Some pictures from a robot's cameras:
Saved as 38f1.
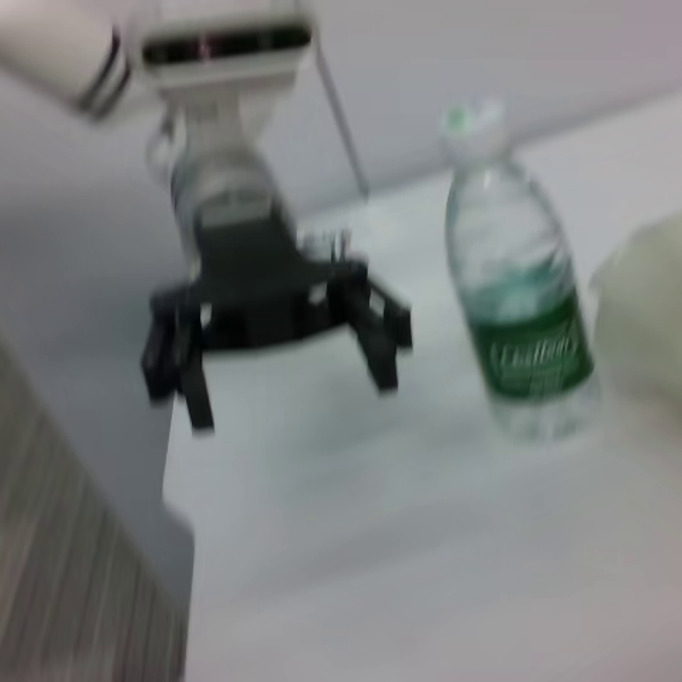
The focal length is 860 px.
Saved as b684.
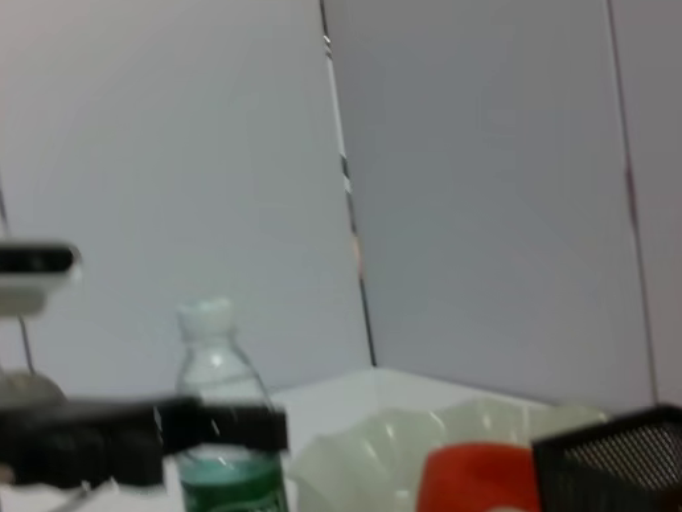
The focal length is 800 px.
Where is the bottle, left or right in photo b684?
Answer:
left
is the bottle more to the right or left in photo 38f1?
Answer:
right
